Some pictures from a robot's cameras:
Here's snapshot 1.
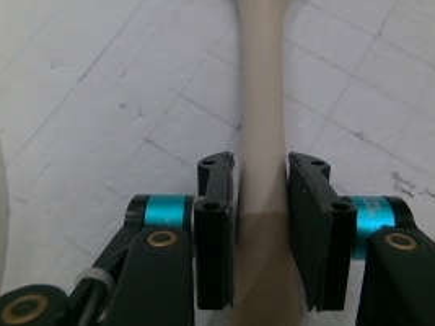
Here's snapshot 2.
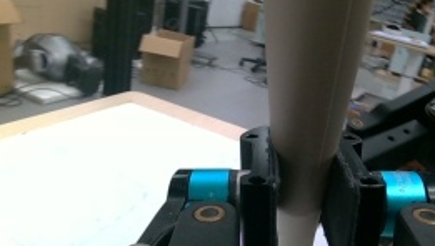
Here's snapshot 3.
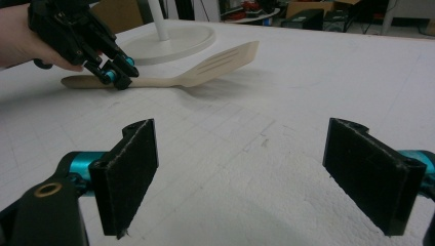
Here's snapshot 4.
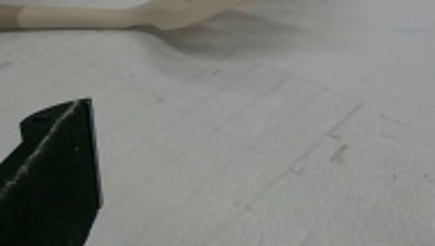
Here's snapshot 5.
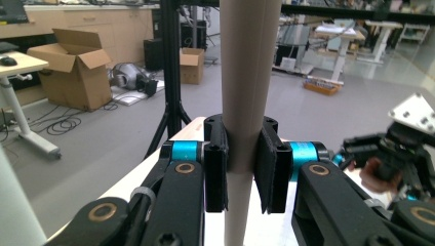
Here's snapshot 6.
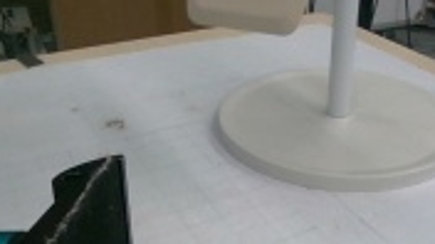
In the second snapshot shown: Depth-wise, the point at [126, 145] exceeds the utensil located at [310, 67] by 43.3 centimeters.
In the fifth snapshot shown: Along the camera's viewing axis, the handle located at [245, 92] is 7.6 centimeters out.
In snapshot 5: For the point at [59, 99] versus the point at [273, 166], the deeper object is the point at [59, 99].
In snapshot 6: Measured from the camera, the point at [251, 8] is 29.1 centimeters away.
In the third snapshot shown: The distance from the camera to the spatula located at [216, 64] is 25.9 centimeters.
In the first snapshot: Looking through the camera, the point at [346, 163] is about 11.3 centimeters away.
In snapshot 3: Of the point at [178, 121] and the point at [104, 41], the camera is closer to the point at [178, 121].
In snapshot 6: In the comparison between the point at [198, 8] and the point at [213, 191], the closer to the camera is the point at [198, 8].
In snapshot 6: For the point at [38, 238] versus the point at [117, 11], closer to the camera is the point at [38, 238].
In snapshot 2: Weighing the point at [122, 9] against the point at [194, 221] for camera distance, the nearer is the point at [194, 221].
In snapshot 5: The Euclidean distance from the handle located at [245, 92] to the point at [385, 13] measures 107.7 centimeters.
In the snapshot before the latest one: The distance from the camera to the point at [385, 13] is 84.4 centimeters.
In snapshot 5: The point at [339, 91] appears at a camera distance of 295.8 centimeters.
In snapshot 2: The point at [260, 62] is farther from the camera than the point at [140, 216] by 378.9 centimeters.
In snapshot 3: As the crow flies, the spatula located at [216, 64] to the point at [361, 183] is 20.8 centimeters.
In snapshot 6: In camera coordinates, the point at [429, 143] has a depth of 40.7 centimeters.
